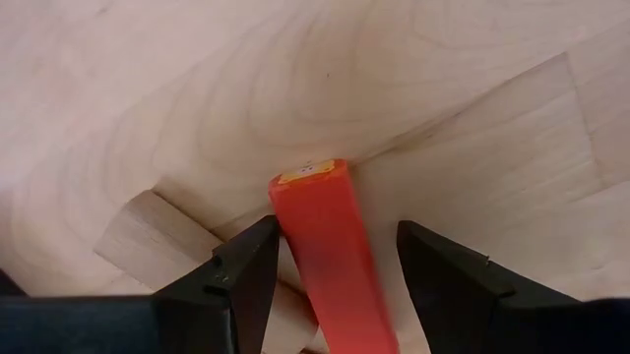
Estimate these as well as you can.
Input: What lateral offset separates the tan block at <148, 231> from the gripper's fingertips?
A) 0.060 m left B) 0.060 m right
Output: A)
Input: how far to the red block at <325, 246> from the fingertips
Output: 0.015 m
